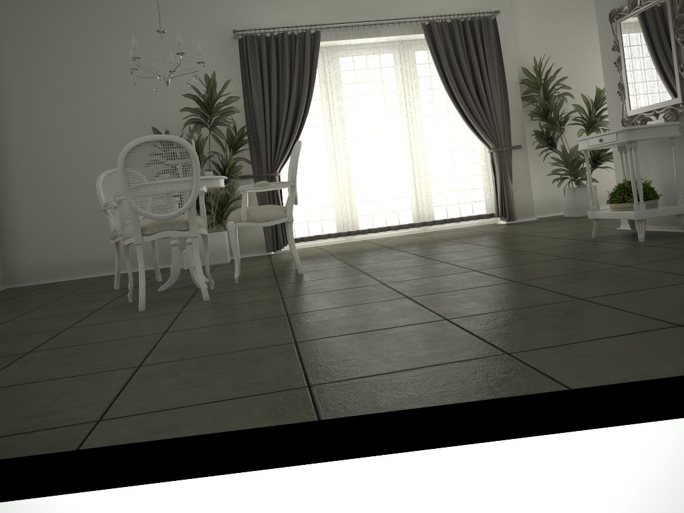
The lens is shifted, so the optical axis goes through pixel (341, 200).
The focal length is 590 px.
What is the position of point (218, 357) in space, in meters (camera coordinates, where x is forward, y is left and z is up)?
(2.20, 0.46, -0.58)

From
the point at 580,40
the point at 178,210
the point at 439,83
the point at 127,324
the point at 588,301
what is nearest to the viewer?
the point at 588,301

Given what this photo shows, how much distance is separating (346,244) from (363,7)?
9.65 ft

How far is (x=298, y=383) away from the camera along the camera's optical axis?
1759mm

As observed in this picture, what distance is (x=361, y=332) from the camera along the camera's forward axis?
7.65 ft

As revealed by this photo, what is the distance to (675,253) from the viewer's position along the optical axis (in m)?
3.39

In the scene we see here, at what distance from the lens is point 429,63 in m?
7.39

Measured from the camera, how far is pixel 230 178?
6424mm

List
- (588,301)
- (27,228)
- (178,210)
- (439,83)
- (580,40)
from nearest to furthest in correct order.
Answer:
1. (588,301)
2. (178,210)
3. (27,228)
4. (439,83)
5. (580,40)

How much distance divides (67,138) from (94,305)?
10.9 feet

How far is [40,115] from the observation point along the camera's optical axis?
22.1ft

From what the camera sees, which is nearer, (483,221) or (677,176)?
(677,176)

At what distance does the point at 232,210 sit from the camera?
6.74 meters

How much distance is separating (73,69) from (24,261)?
2261 millimetres

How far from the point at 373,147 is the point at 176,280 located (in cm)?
341

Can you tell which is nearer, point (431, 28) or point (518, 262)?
point (518, 262)

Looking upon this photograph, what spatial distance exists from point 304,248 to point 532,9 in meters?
4.44

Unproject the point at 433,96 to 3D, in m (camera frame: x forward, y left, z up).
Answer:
(7.40, -1.14, 1.31)

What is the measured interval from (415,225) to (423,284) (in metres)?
3.96

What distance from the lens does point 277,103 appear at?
7.02 meters

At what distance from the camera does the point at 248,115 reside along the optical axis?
6.92m

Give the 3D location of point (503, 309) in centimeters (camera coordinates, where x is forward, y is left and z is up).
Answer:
(244, -67, -45)

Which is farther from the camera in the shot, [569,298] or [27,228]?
[27,228]
